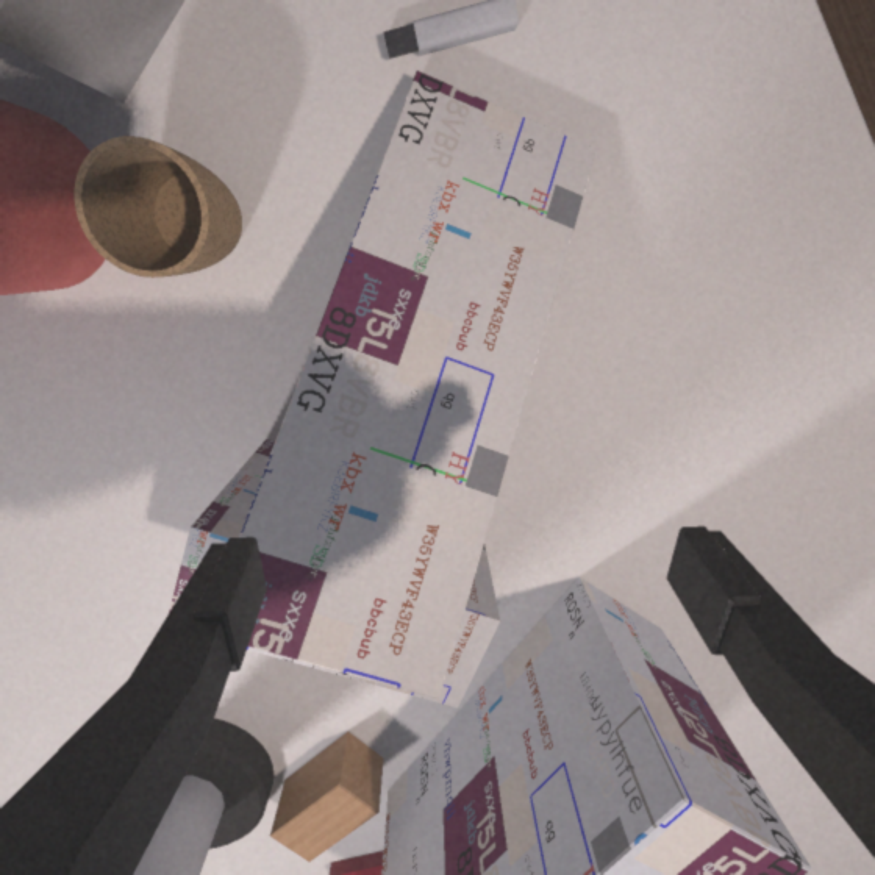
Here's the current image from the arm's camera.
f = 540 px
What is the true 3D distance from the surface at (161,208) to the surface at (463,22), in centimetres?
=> About 14.3 cm.
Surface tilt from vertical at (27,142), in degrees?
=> About 0 deg.
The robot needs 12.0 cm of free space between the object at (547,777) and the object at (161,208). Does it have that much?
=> Yes.
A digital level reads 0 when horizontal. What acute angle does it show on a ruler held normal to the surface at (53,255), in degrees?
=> About 0 deg.
